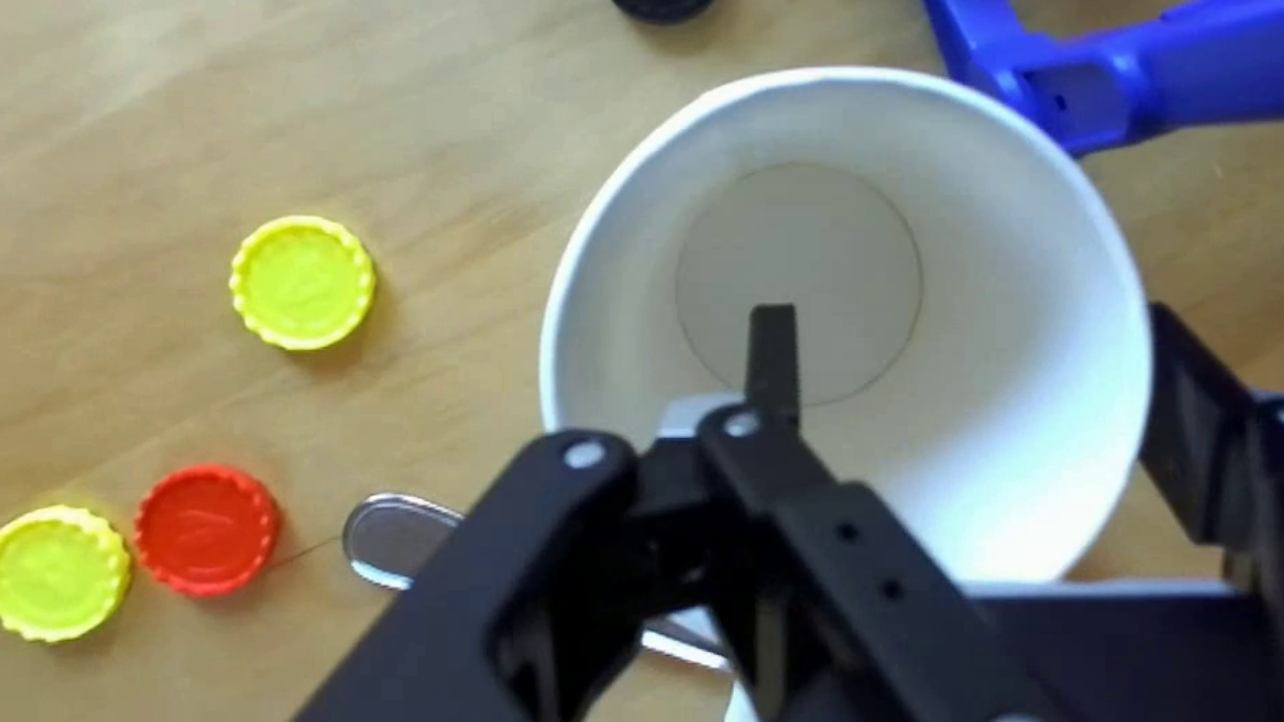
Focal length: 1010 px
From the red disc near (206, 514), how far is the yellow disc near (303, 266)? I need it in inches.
roughly 2.5 in
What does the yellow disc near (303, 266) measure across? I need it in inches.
roughly 1.3 in
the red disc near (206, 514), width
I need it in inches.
roughly 1.3 in
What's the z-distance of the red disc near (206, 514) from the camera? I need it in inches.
roughly 9.6 in
